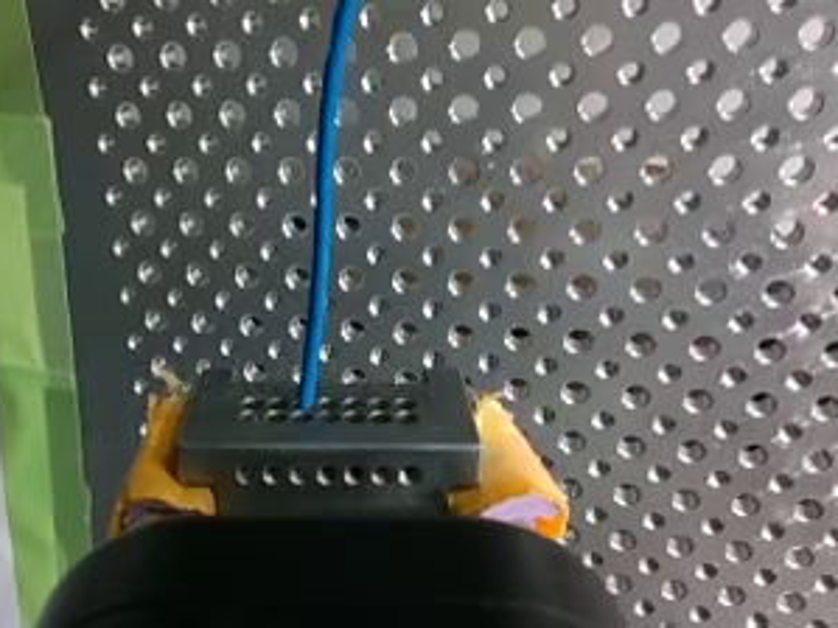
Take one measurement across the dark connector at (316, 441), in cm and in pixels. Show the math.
True size: about 4.0 cm
Edges: (180, 441), (477, 441)
Size in the image = 477 - 180 = 297 px
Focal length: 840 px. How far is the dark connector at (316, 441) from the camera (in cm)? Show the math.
Depth = focal length * true size / size in the image = 840 * 4.0 / 297 = 11.3 cm
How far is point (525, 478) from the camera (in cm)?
11.6
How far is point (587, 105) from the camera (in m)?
0.266
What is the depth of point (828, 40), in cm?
24.5
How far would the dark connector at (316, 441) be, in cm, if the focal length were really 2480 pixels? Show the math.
Depth = focal length * true size / size in the image = 2480 * 4.0 / 297 = 33.4 cm
